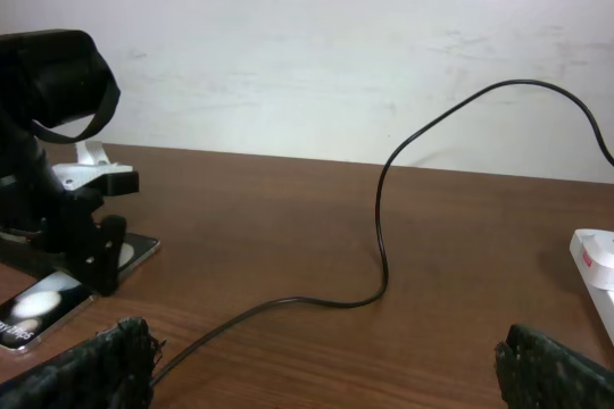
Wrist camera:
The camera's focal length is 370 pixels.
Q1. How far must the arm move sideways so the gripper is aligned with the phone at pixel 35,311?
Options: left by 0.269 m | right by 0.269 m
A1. left by 0.269 m

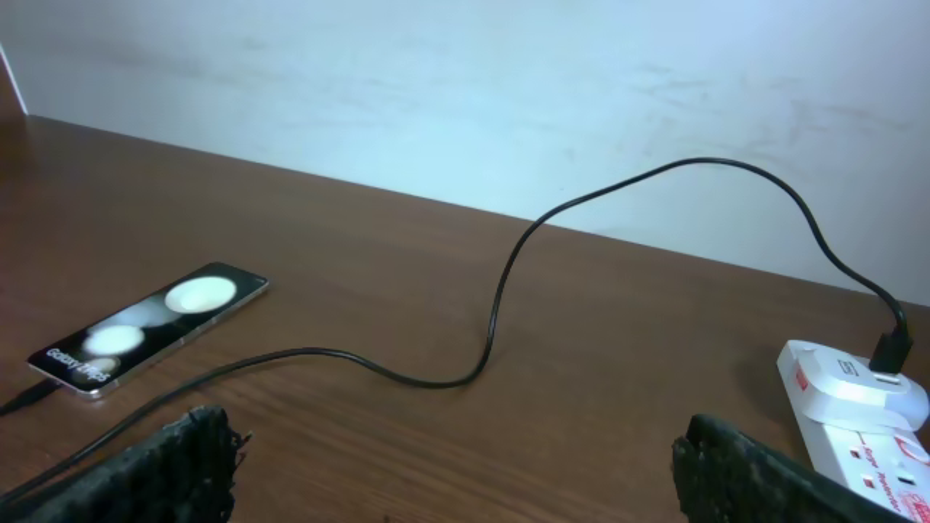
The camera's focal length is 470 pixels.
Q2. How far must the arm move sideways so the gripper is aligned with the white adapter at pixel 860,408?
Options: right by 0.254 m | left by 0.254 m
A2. right by 0.254 m

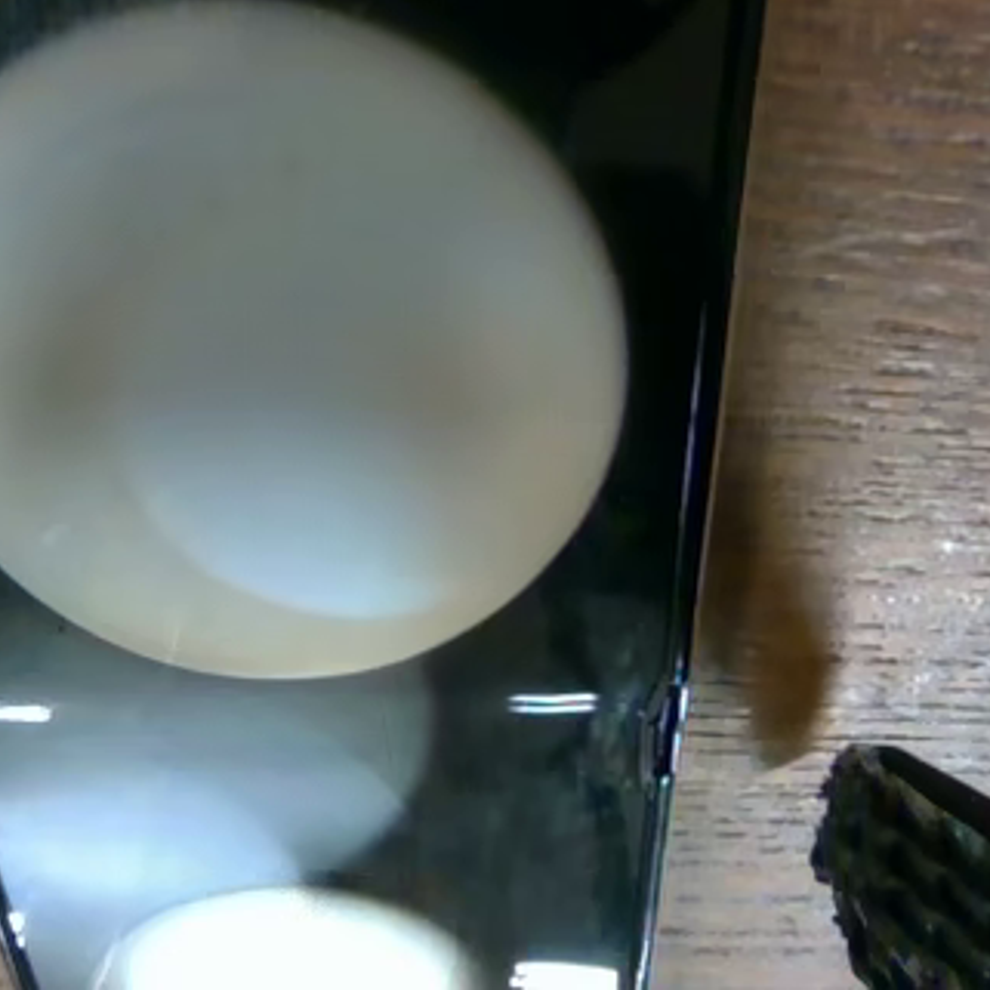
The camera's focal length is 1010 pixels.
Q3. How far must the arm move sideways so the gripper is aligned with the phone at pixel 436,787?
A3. Right by 0.006 m

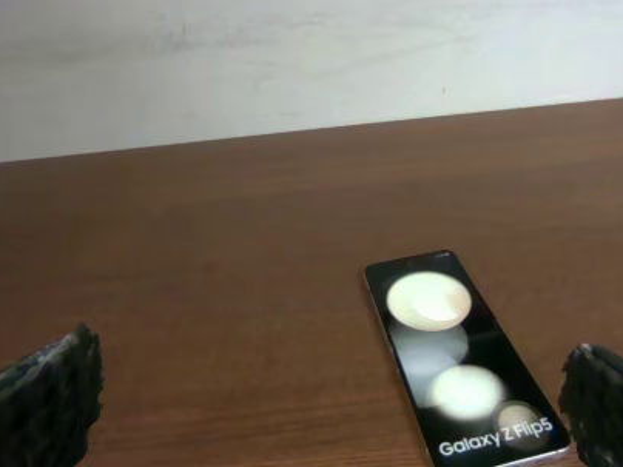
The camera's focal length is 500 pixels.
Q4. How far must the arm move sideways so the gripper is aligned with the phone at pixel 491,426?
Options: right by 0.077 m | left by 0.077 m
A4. right by 0.077 m

